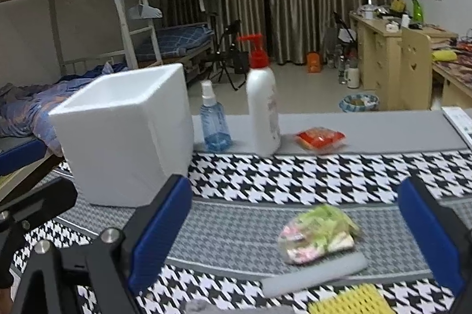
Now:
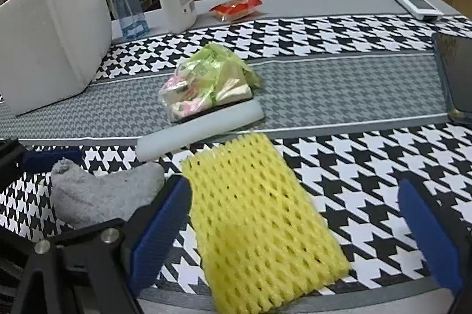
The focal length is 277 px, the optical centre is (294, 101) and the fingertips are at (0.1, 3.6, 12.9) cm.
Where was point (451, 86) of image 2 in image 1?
out of view
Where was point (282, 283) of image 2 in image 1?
out of view
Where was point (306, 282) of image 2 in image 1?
out of view
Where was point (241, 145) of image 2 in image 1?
[357, 293]
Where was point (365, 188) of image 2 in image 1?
out of view
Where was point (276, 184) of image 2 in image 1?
out of view
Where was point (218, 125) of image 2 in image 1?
[332, 274]
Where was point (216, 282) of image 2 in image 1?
out of view
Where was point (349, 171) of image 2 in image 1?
[429, 307]
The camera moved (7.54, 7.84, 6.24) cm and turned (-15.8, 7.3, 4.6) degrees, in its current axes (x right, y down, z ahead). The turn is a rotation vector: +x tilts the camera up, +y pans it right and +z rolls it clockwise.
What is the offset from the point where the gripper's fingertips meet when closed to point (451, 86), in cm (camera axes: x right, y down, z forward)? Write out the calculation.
In image 1: out of view, so can't triangulate
Depth by eye ≈ 21.9 cm
Right of the camera ≈ 14.1 cm
Down from the camera ≈ -1.4 cm
Offset = (right, down, depth) − fingertips = (14.1, -1.4, 21.9) − (0.1, 3.6, 12.9) = (14.0, -5.0, 9.0) cm
If I closed now, would that point be between the fingertips? no
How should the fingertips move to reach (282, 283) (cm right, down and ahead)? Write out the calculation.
In image 1: out of view, so can't triangulate
Depth by eye ≈ 11.0 cm
Right of the camera ≈ -0.5 cm
Down from the camera ≈ 8.6 cm
Offset = (right, down, depth) − fingertips = (-0.5, 8.6, 11.0) − (0.1, 3.6, 12.9) = (-0.6, 5.0, -1.9) cm
If I closed now, would that point be between the fingertips? no
